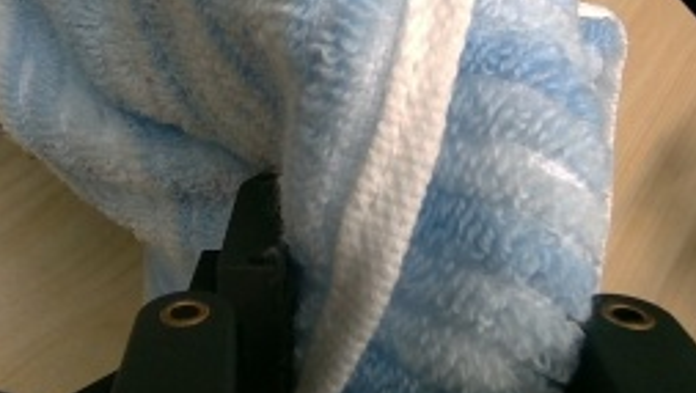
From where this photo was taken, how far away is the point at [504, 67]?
2.7 inches
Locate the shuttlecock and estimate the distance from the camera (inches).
not in frame
